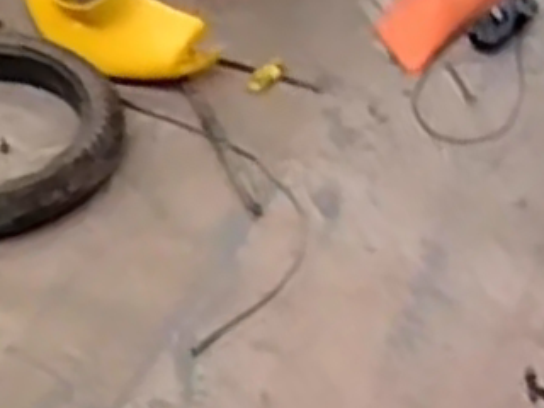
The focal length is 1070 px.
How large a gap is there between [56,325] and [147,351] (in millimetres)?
104

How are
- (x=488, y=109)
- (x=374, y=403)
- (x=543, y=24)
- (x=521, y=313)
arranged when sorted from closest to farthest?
(x=374, y=403), (x=521, y=313), (x=488, y=109), (x=543, y=24)

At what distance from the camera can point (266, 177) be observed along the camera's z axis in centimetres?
129.2

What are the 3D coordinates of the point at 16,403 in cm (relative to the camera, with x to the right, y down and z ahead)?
(-25.1, 19.6, 103.3)

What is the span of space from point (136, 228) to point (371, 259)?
0.883 feet

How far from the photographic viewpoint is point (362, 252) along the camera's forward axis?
122.9 centimetres

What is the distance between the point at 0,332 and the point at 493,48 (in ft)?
2.722

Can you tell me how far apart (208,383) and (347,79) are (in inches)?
22.90

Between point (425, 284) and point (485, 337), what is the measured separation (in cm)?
9.5

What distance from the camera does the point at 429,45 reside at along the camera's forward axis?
5.041 ft

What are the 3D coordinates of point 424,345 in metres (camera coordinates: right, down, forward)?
(0.160, 0.150, 1.130)

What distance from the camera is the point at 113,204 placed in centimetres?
124.4

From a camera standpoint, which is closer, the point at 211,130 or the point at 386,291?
the point at 386,291

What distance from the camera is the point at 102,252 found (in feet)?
3.879

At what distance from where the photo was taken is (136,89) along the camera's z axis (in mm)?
1450

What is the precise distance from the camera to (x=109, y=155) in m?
1.254

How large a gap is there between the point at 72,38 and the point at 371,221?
18.72 inches

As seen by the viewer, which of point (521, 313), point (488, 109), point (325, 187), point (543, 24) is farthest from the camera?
point (543, 24)

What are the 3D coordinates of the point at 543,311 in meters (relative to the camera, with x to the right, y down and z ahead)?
(0.294, 0.118, 1.175)

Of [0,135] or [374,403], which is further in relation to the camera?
[0,135]

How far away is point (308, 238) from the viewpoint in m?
1.230

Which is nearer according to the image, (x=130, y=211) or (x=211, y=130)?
(x=130, y=211)

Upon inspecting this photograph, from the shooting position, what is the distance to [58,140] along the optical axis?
4.344 ft
